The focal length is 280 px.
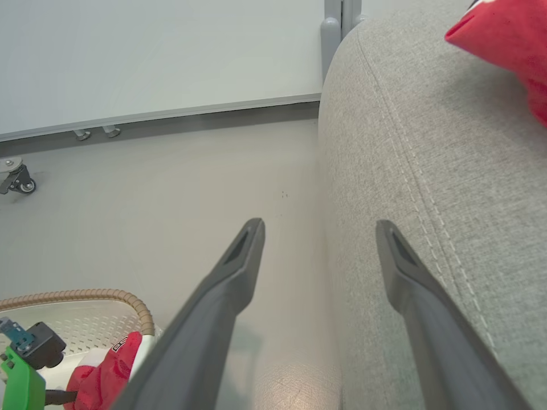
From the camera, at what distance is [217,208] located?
591 mm

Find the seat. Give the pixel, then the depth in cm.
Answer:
[486,228], 10.7 cm

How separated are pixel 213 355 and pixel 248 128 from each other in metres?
0.720

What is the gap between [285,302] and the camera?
0.446 m

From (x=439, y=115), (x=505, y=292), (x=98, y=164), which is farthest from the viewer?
(x=98, y=164)

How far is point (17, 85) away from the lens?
65.8 cm

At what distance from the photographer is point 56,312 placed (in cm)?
36.4

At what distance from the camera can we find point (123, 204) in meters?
0.642

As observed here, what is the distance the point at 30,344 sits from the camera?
0.941 ft

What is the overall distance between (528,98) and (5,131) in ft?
3.365

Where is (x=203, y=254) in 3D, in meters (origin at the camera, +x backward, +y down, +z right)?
(-0.528, 0.091, -0.126)

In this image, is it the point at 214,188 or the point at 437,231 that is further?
the point at 214,188

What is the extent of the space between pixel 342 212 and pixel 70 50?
2.258 feet

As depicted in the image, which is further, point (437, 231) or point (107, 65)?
point (107, 65)

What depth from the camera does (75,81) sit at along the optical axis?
0.653 meters

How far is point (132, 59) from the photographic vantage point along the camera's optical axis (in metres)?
0.615

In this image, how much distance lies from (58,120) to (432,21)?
0.833 m

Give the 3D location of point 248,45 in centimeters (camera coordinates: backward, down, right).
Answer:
(-58.8, -33.4, -5.1)

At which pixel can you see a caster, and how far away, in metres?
(19,183), 0.689 metres
